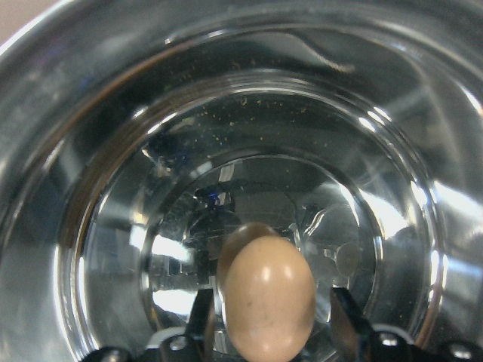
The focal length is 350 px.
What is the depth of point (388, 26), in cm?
11.5
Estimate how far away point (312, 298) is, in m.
0.168
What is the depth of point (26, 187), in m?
0.116
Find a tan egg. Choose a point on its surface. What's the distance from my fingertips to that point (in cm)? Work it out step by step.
Where the fingertips would meet: pixel (270, 307), depth: about 16.0 cm
Tan egg: pixel (271, 302), depth: about 15.9 cm
Ahead = object depth - fingertip depth = 15.9 - 16.0 = -0.1 cm
Right of the fingertips: about 0.0 cm
Down from the fingertips: about -0.3 cm
Straight-line distance = sqrt(ahead^2 + right^2 + down^2) = sqrt((-0.1)^2 + 0.0^2 + (-0.3)^2) = 0.3 cm
